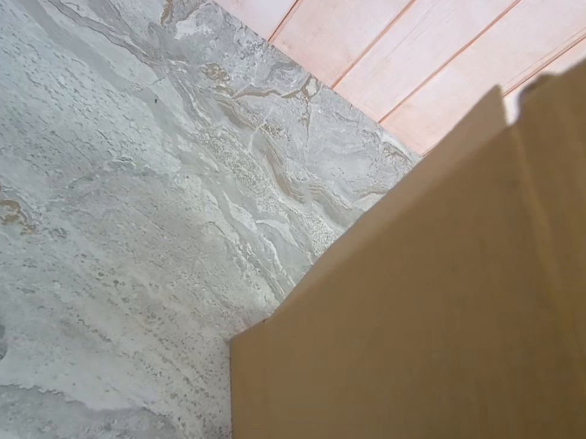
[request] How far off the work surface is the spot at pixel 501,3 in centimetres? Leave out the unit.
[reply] 14.4
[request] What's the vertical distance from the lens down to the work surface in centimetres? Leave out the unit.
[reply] 21.9
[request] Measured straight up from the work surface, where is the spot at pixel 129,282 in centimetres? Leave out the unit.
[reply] 0.0
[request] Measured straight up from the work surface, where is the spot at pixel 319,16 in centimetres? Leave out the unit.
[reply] 4.1
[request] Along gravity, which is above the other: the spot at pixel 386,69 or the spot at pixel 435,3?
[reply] spot at pixel 435,3
